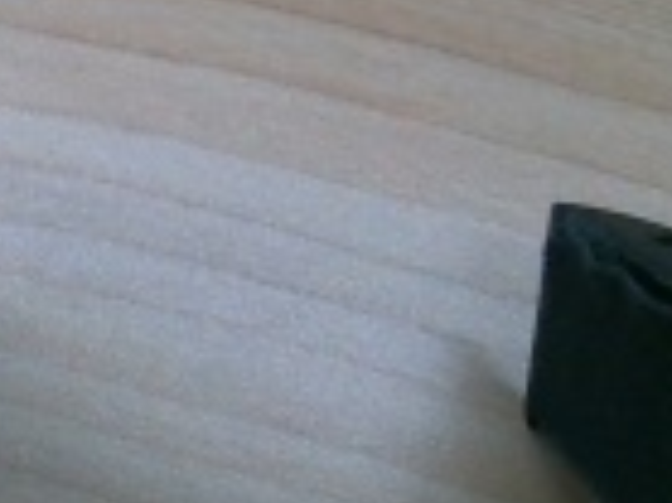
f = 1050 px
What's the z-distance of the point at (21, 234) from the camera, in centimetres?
Around 11.3 cm.
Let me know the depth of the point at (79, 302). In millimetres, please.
Around 110 mm.
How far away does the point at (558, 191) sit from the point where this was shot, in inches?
Around 5.1 in.
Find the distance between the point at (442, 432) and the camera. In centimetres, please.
Around 11.2 cm.
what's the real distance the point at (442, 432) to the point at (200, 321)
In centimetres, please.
Around 2.7 cm.
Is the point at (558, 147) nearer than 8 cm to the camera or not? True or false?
False.
